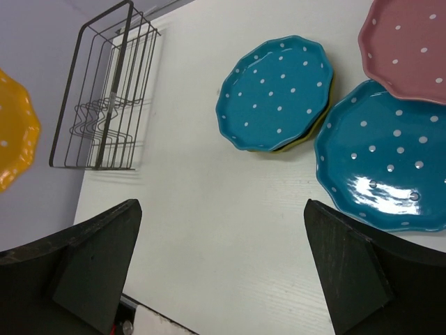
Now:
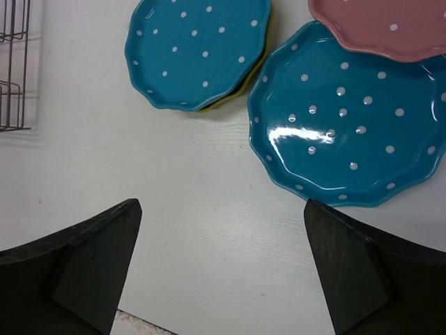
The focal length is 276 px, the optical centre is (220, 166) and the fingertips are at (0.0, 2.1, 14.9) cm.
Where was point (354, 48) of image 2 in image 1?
[405, 97]
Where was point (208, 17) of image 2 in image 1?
[282, 81]
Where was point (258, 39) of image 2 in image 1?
[322, 95]
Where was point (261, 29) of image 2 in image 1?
[325, 88]
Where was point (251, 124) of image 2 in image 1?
[317, 162]
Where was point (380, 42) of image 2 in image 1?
[429, 92]
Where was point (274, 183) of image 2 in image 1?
[340, 211]
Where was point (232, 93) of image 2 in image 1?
[301, 137]
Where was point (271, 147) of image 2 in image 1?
[336, 180]
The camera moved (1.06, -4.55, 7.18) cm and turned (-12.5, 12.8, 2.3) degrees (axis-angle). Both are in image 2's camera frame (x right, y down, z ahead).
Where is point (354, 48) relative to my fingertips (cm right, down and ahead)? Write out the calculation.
Same point in image 1: (405, 97)
Lens distortion: small
With the camera's turn undone = (405, 97) rotated by (12.5, -12.8, -2.3) degrees = (333, 34)
Shift in x = 333 − 354 = -21 px
Pixels from centre = 333 − 220 = 113 px
Depth = (focal length × move right − pixels from centre × move ahead) ÷ shift = (276 × 1.06 − 113 × 7.18) ÷ (-21) = (292.56 − 811.34) ÷ (-21) = -518.78 ÷ (-21) = 24.7 cm
Right of the camera ≈ 12.2 cm
Down from the camera ≈ -10.7 cm
Offset = (right, down, depth) − fingertips = (12.2, -10.7, 24.7) − (0.0, 2.1, 14.9) = (12.2, -12.8, 9.8) cm
Between the fingers? no
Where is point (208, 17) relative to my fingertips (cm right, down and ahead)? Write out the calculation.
Same point in image 1: (282, 81)
Lens distortion: small
With the camera's turn undone = (282, 81) rotated by (12.5, -12.8, -2.3) degrees = (217, 11)
Shift in x = 217 − 208 = 9 px, too small to triangulate
Depth by eye ≈ 32.9 cm
Right of the camera ≈ -1.4 cm
Down from the camera ≈ -18.0 cm
Offset = (right, down, depth) − fingertips = (-1.4, -18.0, 32.9) − (0.0, 2.1, 14.9) = (-1.4, -20.1, 18.0) cm
Between the fingers? no
